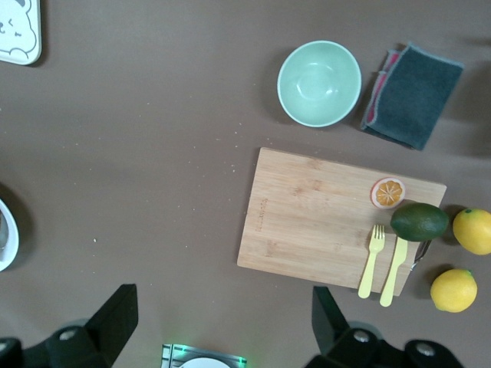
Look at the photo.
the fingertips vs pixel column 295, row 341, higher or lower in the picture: Higher.
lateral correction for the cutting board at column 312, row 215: Right.
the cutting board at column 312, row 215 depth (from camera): 53.8 centimetres.
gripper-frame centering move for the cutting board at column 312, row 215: Right: 13.2 centimetres, down: 3.7 centimetres.
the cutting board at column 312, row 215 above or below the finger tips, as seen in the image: Above.
